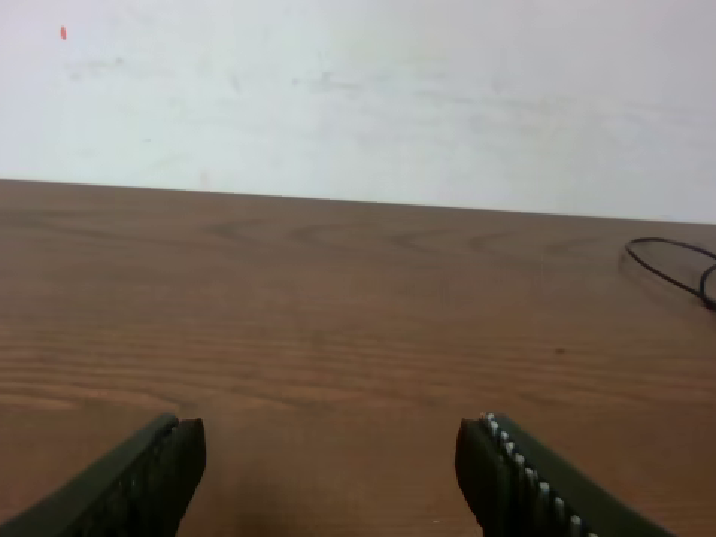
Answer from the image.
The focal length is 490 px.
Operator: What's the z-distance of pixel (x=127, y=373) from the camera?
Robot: ~32.3 centimetres
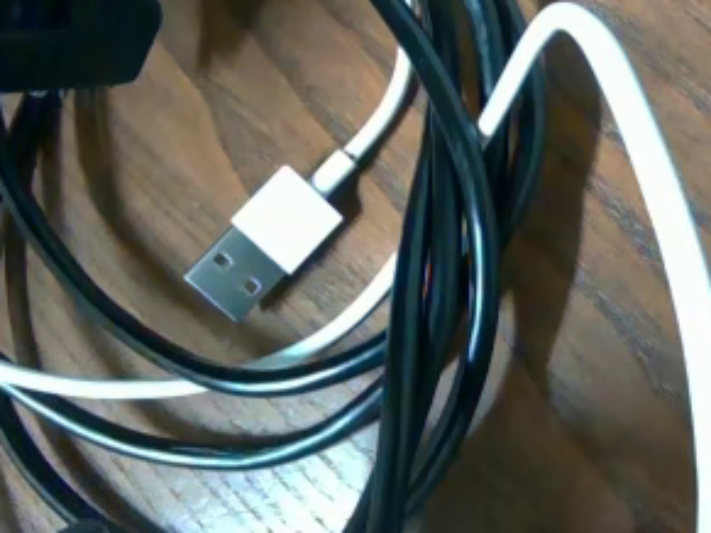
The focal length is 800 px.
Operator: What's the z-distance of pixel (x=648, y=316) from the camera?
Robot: ~11.8 centimetres
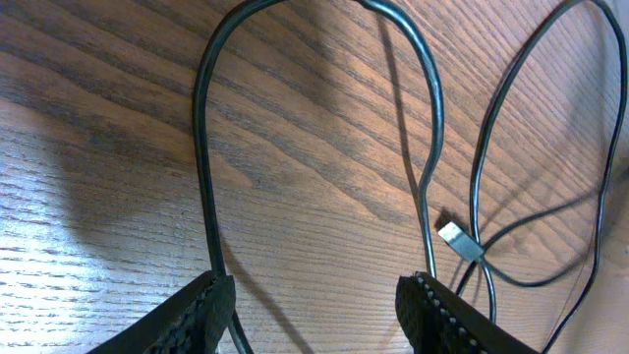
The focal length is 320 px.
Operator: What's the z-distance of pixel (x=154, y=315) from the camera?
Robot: ~6.6 centimetres
